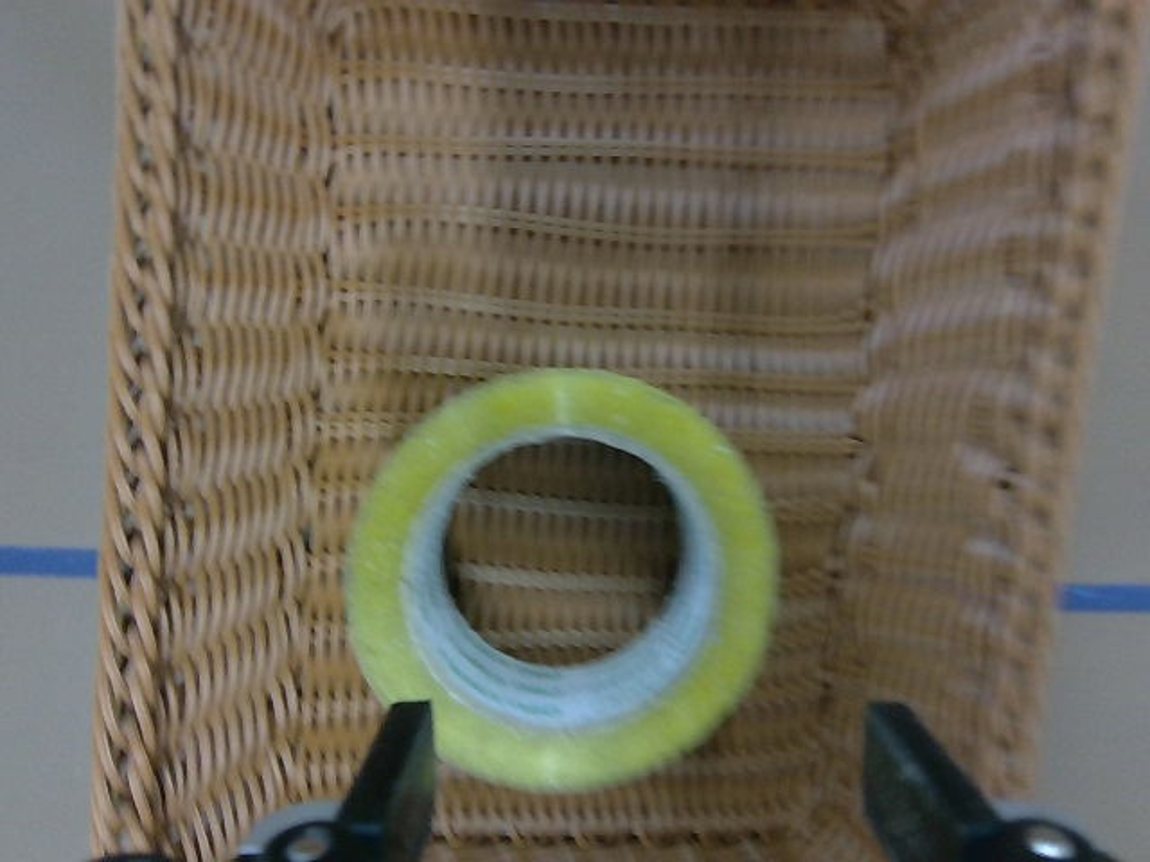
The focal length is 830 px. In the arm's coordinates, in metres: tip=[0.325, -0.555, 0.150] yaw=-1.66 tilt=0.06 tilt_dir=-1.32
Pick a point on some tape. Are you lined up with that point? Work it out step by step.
Tape: pixel (525, 726)
Going straight down, the gripper lands at: (596, 570)
Offset right in the image ≈ -0.023 m
Offset up in the image ≈ -0.031 m
Image right, in the arm's axes = (cos(yaw), sin(yaw)) = (cos(-1.66), sin(-1.66)) = (-0.089, -0.996)
Image up, in the arm's axes = (-sin(yaw), cos(yaw)) = (0.996, -0.089)
Move = offset right · image right + offset up · image up = -0.023 · (-0.089, -0.996) + (-0.031) · (0.996, -0.089) = (-0.029, 0.026) m
New position = tip + move = (0.325, -0.555) + (-0.029, 0.026) = (0.296, -0.529) m
Distance to move = √((-0.029)² + 0.026²) = 0.039 m
Lined up (within 0.02 m)? 0.039 ≥ 0.02, so no
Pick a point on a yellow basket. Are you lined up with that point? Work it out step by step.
Yellow basket: pixel (823, 219)
Going straight down, the gripper lands at: (596, 570)
Offset right in the image ≈ 0.079 m
Offset up in the image ≈ 0.118 m
Image right, in the arm's axes = (cos(yaw), sin(yaw)) = (cos(-1.66), sin(-1.66)) = (-0.089, -0.996)
Image up, in the arm's axes = (-sin(yaw), cos(yaw)) = (0.996, -0.089)
Move = offset right · image right + offset up · image up = 0.079 · (-0.089, -0.996) + 0.118 · (0.996, -0.089) = (0.110, -0.089) m
New position = tip + move = (0.325, -0.555) + (0.110, -0.089) = (0.435, -0.644) m
Distance to move = √(0.110² + (-0.089)²) = 0.141 m
Lined up (within 0.02 m)? 0.141 ≥ 0.02, so no
